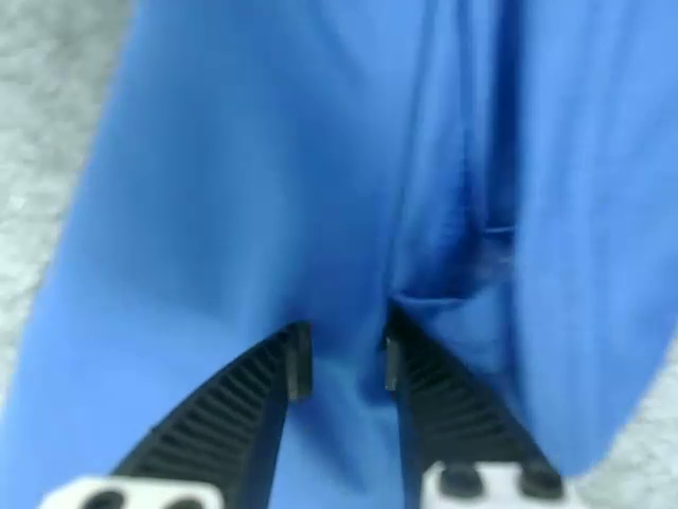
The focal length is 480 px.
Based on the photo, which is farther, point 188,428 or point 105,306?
point 105,306

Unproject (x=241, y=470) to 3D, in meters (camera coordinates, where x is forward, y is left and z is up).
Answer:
(0.083, 0.017, -0.037)

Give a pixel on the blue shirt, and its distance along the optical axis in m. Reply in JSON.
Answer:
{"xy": [266, 159], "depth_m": 0.116}

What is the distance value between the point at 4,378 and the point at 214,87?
0.110 metres

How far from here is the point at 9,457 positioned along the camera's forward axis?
6.02 inches

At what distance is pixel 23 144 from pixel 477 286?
12.1cm

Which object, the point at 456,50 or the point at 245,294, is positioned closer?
the point at 456,50

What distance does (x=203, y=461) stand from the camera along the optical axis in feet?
0.279

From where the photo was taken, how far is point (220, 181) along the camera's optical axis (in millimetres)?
119

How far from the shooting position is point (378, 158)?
0.372 feet

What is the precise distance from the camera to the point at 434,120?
109 millimetres

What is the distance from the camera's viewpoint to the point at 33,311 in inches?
5.42

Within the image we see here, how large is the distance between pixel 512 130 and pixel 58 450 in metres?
0.161

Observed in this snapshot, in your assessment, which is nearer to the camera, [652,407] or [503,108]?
[503,108]

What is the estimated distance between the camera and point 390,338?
0.121 meters

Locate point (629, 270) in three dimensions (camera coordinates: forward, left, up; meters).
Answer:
(0.117, -0.071, -0.004)

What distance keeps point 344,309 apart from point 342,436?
0.039 meters

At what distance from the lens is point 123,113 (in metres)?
0.115
